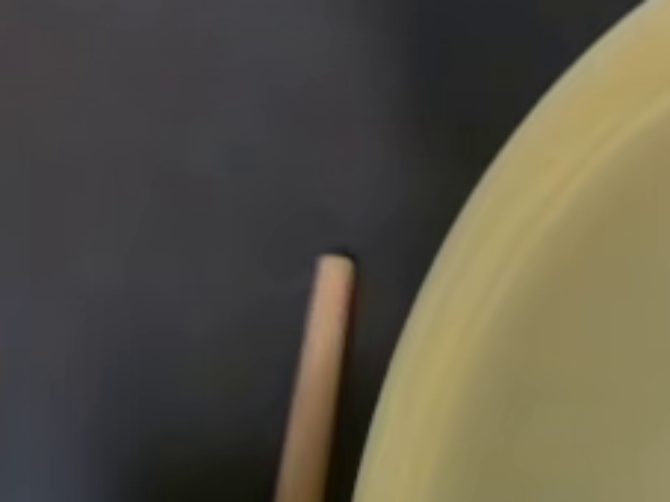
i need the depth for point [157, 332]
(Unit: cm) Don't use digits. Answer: Twelve centimetres.
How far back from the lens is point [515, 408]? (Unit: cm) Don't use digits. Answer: Eleven centimetres.
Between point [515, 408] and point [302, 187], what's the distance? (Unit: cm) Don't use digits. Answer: Four centimetres.
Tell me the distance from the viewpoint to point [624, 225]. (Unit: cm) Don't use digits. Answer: Twelve centimetres.
